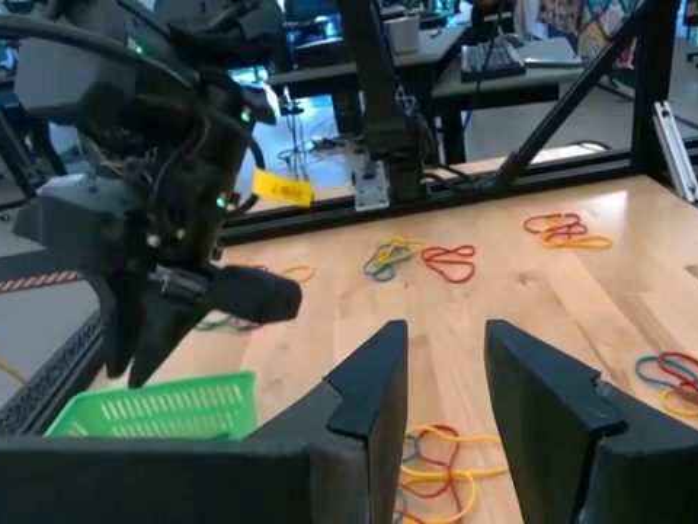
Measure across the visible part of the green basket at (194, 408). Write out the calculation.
Real span ~ 15.4 cm
Opposite edges: (59, 416), (253, 404)
Span in the image = sqrt((253 - 59)**2 + (416 - 404)**2) = 194 px
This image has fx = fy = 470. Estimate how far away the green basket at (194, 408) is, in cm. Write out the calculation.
Depth = focal length * real span / span in the image = 470 * 15.4 / 194 = 37.3 cm
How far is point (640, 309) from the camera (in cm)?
45.0
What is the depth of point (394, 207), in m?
0.705
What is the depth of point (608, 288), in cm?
48.4
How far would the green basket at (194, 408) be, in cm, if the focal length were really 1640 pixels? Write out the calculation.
Depth = focal length * real span / span in the image = 1640 * 15.4 / 194 = 130.2 cm
